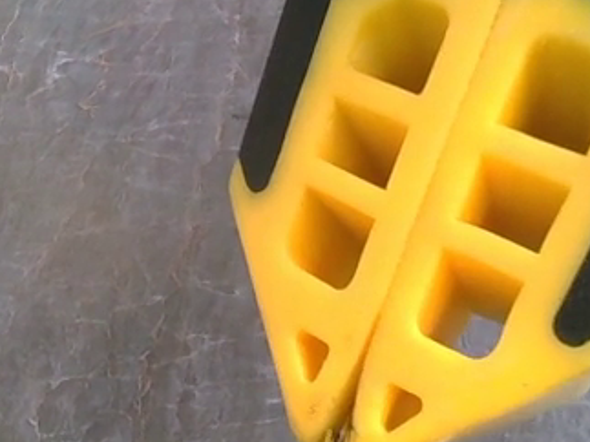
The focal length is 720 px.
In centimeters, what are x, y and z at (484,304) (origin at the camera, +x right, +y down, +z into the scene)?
(2.5, 1.1, 9.5)

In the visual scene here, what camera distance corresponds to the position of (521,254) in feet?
0.26

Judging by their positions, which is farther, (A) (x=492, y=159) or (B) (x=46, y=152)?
(B) (x=46, y=152)

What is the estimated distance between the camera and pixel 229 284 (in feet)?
0.93

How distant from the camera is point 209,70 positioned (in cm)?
36.4

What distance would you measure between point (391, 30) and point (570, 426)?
0.643 feet

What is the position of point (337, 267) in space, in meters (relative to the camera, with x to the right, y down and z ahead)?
(0.006, 0.007, 0.103)

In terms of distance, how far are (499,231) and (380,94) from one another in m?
0.03

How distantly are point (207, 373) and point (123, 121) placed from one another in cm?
14.1

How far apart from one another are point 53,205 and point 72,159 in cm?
2.7

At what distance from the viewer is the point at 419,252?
84 millimetres

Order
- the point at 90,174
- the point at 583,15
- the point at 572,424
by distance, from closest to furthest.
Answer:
the point at 583,15
the point at 572,424
the point at 90,174

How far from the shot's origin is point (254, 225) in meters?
0.10

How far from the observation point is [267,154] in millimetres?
95

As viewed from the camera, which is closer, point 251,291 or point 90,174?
point 251,291

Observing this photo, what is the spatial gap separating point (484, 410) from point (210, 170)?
252mm

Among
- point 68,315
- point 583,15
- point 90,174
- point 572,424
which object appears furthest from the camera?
point 90,174

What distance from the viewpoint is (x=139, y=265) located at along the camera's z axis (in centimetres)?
29.3

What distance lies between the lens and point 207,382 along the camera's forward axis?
258 mm

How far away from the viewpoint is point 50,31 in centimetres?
39.0

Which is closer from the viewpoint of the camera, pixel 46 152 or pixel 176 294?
pixel 176 294

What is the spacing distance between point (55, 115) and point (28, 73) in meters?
0.04

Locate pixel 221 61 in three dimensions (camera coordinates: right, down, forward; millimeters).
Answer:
(-36, -79, 368)
